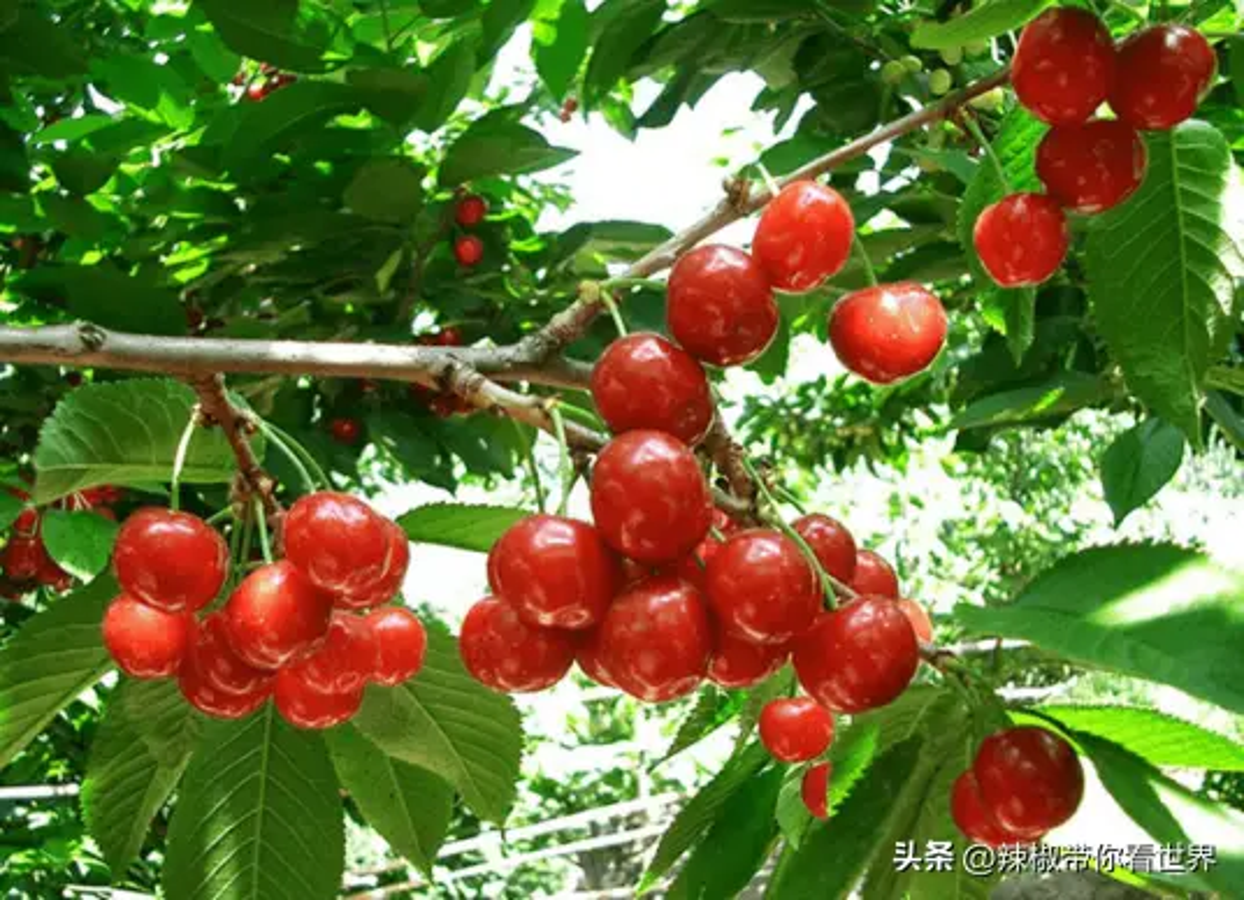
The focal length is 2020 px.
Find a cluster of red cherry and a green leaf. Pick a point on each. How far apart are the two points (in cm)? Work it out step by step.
Cluster of red cherry: at (268, 613), depth ≈ 36.7 cm
Green leaf: at (126, 439), depth ≈ 39.9 cm
Offset across the image ≈ 4.6 cm
Depth offset = 39.9 − 36.7 = 3.2 cm
Straight-line distance = √(offset across the image² + depth offset²) = √(4.6² + 3.2²) = 5.6 cm
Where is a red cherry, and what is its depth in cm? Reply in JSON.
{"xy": [555, 571], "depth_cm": 32.8}
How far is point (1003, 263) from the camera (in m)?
0.411
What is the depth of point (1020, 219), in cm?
40.8
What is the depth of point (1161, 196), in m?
0.417
